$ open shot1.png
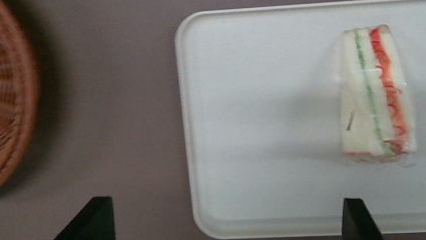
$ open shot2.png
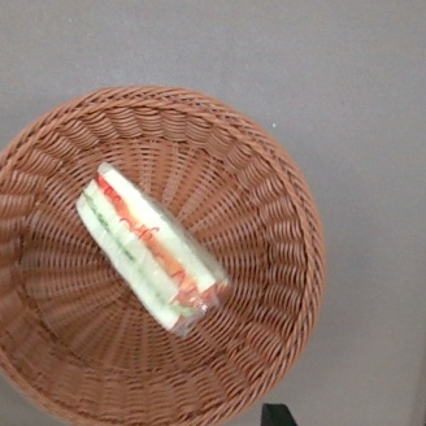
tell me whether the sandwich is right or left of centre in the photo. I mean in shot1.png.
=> right
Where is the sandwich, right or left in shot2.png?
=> left
